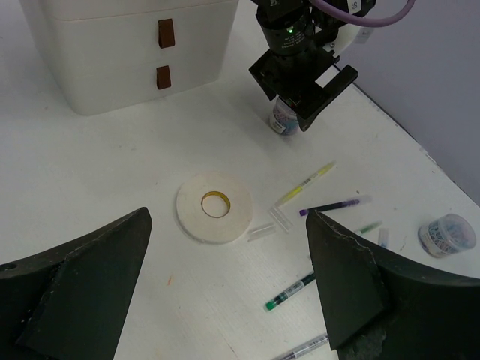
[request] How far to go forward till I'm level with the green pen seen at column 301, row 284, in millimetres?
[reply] Approximately 62 millimetres.
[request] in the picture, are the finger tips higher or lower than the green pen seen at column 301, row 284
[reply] In the picture, the finger tips appear higher than the green pen seen at column 301, row 284.
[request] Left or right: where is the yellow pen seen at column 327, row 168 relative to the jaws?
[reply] It's right for the yellow pen seen at column 327, row 168.
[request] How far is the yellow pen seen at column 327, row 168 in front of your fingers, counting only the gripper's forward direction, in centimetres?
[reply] Approx. 26.8 centimetres.
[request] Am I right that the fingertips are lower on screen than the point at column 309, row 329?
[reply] No.
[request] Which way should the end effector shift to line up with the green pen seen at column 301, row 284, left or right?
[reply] I'd say right.
